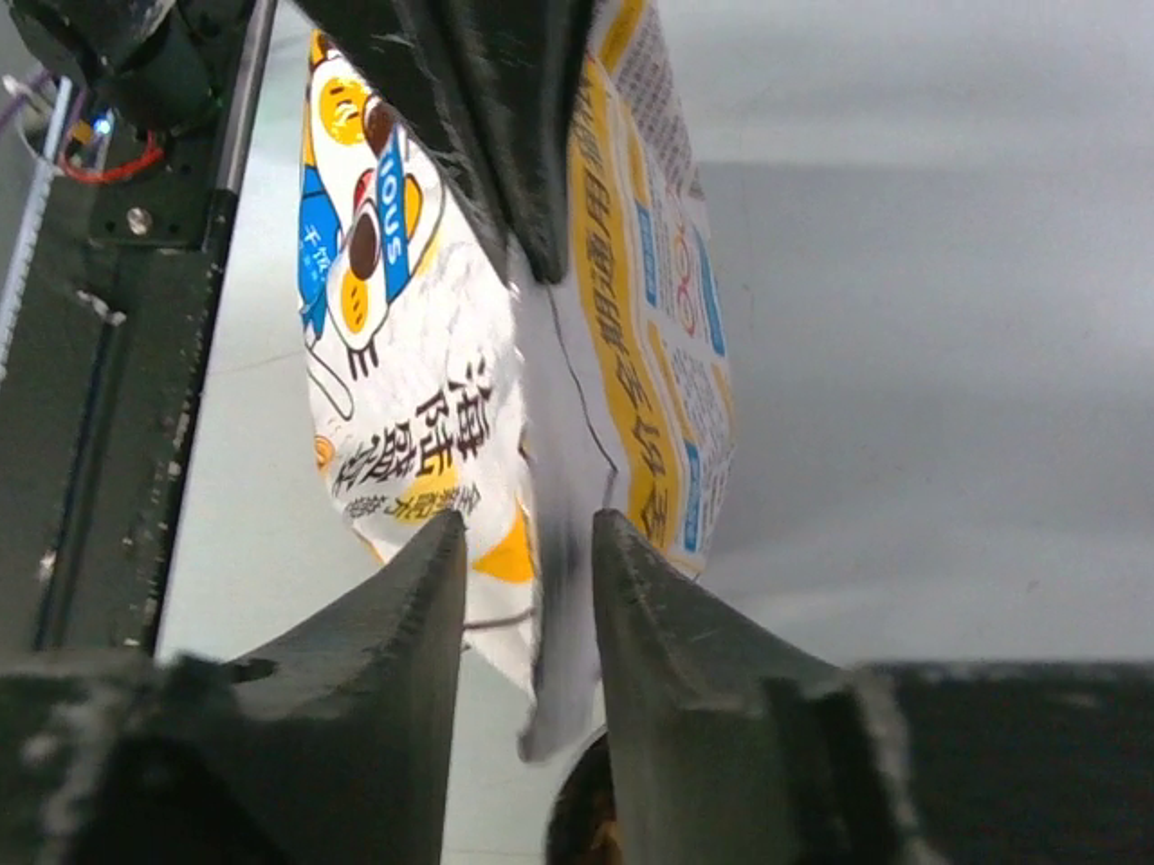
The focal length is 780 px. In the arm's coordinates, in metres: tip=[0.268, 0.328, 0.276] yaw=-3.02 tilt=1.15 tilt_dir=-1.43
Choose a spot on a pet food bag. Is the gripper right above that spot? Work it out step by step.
Pet food bag: at (520, 404)
Going straight down, the gripper lands at: (526, 528)
Error right in the image ≈ -0.001 m
Error up in the image ≈ 0.026 m
Image right, in the arm's axes = (cos(yaw), sin(yaw)) = (cos(-3.02), sin(-3.02)) = (-0.993, -0.121)
Image up, in the arm's axes = (-sin(yaw), cos(yaw)) = (0.121, -0.993)
Move = error right × image right + error up × image up = -0.001 × (-0.993, -0.121) + 0.026 × (0.121, -0.993) = (0.004, -0.026) m
Target = tip + move = (0.268, 0.328) + (0.004, -0.026) = (0.272, 0.302) m
Distance to move = √(0.004² + (-0.026)²) = 0.026 m
Lined up (within 0.02 m)? 0.026 ≥ 0.02, so no
